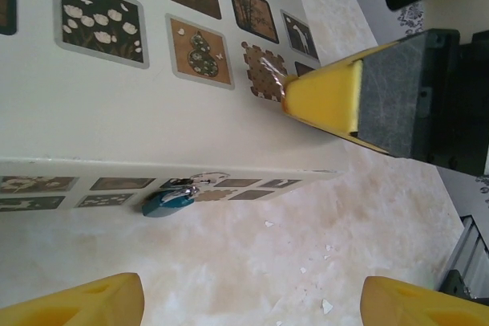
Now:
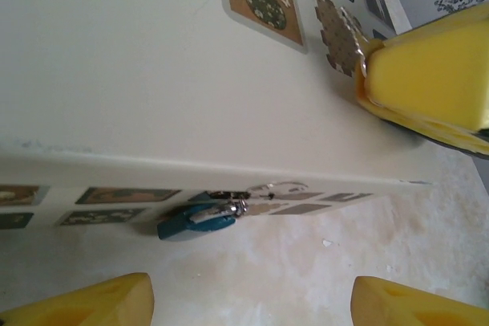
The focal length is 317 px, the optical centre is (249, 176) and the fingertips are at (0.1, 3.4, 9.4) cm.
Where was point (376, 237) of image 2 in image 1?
[317, 221]
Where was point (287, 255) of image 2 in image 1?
[231, 231]
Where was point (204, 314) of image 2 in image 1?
[160, 267]
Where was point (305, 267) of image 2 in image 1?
[247, 241]
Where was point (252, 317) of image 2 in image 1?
[198, 273]
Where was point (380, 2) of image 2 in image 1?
[305, 38]
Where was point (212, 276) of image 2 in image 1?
[167, 241]
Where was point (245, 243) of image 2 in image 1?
[195, 220]
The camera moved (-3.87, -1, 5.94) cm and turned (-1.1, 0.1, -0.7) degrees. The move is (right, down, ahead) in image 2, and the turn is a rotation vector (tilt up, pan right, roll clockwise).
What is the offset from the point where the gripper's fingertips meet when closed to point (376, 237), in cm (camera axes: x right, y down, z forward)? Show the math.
In image 1: (317, 221)
Lens distortion: small
With the camera's turn undone = (317, 221) rotated by (1.1, -0.1, 0.7) degrees = (316, 216)
Disparity in x = 316 − 376 = -60 px
Pixels from centre = 316 − 249 = 67 px
Depth = (focal length × move right − pixels from centre × move ahead) ÷ disparity = (317 × (-3.87) − 67 × 5.94) ÷ (-60) = (-1226.79 − 397.98) ÷ (-60) = -1624.77 ÷ (-60) = 27.1 cm
Right of the camera = (x − centre x) × depth ÷ focal length = (376 − 249) × 27.1 ÷ 317 = 10.9 cm
Down from the camera = (y − centre y) × depth ÷ focal length = (237 − 176) × 27.1 ÷ 317 = 5.2 cm
From the fingertips = (right, down, depth) − fingertips = (10.9, 5.2, 27.1) − (0.1, 3.4, 9.4) = (10.8, 1.8, 17.7) cm
If I closed now, would that point be between the fingertips? no
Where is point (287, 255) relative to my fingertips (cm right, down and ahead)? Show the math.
In image 1: (231, 231)
Lens distortion: small
With the camera's turn undone = (231, 231) rotated by (1.1, -0.1, 0.7) degrees = (230, 225)
Disparity in x = 230 − 287 = -57 px
Pixels from centre = 230 − 249 = -19 px
Depth = (focal length × move right − pixels from centre × move ahead) ÷ disparity = (317 × (-3.87) − (-19) × 5.94) ÷ (-57) = (-1226.79 − (-112.86)) ÷ (-57) = -1113.93 ÷ (-57) = 19.5 cm
Right of the camera = (x − centre x) × depth ÷ focal length = (287 − 249) × 19.5 ÷ 317 = 2.3 cm
Down from the camera = (y − centre y) × depth ÷ focal length = (255 − 176) × 19.5 ÷ 317 = 4.9 cm
From the fingertips = (right, down, depth) − fingertips = (2.3, 4.9, 19.5) − (0.1, 3.4, 9.4) = (2.2, 1.5, 10.1) cm
If I closed now, would that point be between the fingertips? no
